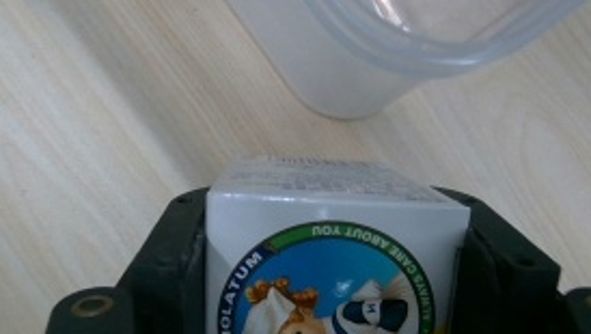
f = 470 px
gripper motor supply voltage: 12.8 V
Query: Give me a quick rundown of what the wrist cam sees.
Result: A printed carton with a round cartoon logo sits between two dark gripper fingers at the bottom of the view. Behind it, near the top, is part of a clear plastic container. Both are over a light wood-grain surface.
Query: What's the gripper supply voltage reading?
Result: 12.8 V
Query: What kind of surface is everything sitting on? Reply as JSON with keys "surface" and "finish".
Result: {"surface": "flat tabletop or board", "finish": "pale wood grain"}
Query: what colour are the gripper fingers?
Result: The gripper fingers are black.
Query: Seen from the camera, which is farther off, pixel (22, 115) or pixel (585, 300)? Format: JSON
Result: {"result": "pixel (22, 115)"}
